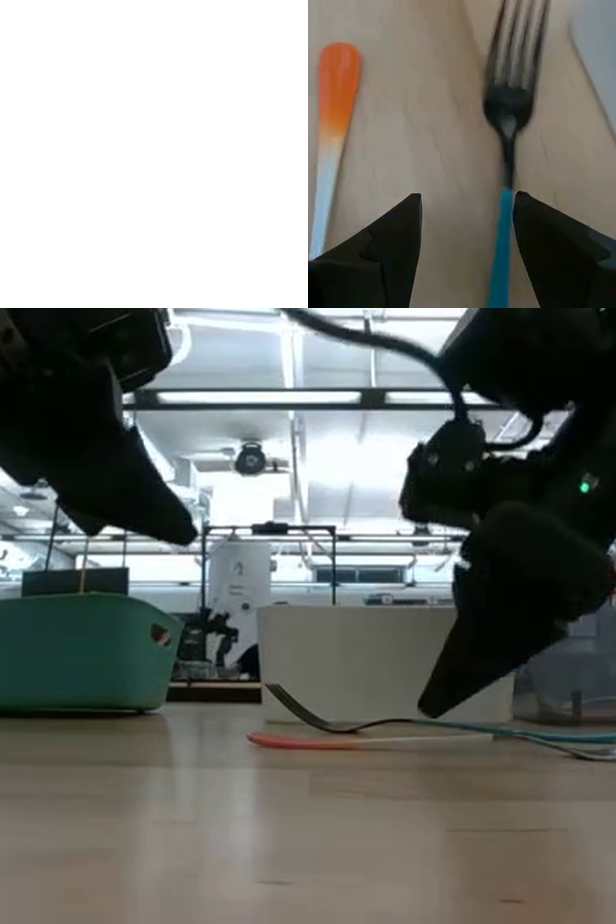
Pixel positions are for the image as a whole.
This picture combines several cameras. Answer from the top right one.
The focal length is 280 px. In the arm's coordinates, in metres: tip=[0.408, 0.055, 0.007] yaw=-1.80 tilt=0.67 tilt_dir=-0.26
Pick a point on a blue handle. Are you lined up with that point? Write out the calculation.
Blue handle: pixel (502, 244)
Where the gripper would land if lowered straight down: (467, 208)
Error right in the picture ≈ 0.015 m
Error up in the picture ≈ -0.016 m
Picture right, in the arm's axes = (cos(yaw), sin(yaw)) = (cos(-1.80), sin(-1.80)) = (-0.227, -0.974)
Picture up, in the arm's axes = (-sin(yaw), cos(yaw)) = (0.974, -0.227)
Move = error right * picture right + error up * picture up = 0.015 * (-0.227, -0.974) + (-0.016) * (0.974, -0.227) = (-0.019, -0.011) m
Target = tip + move = (0.408, 0.055) + (-0.019, -0.011) = (0.389, 0.044) m
Length of the move = sqrt((-0.019)^2 + (-0.011)^2) = 0.022 m
Lined up (within 0.02 m)? 0.022 >= 0.02, so no
